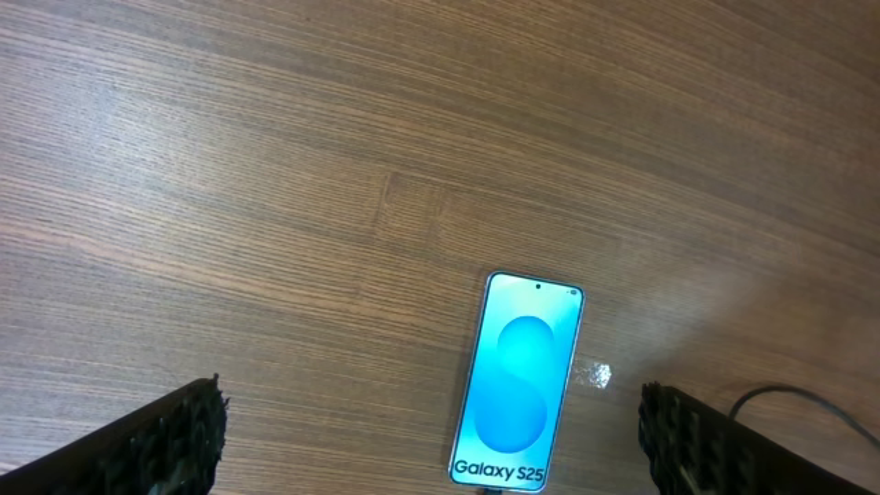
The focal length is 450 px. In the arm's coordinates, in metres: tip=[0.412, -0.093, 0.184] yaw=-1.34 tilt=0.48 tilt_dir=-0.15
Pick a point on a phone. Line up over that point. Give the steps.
Phone: pixel (532, 307)
Spot straight below the gripper: (381, 294)
Gap right in the picture ≈ 0.101 m
Gap up in the picture ≈ -0.008 m
Picture right, in the arm's axes = (cos(yaw), sin(yaw)) = (cos(-1.34), sin(-1.34)) = (0.229, -0.973)
Picture up, in the arm's axes = (-sin(yaw), cos(yaw)) = (0.973, 0.229)
Move = gap right * picture right + gap up * picture up = 0.101 * (0.229, -0.973) + (-0.008) * (0.973, 0.229) = (0.015, -0.100) m
Target = tip + move = (0.412, -0.093) + (0.015, -0.100) = (0.427, -0.193) m
Length of the move = sqrt(0.015^2 + (-0.100)^2) = 0.101 m
Already lined up (within 0.02 m)? 0.101 >= 0.02, so no
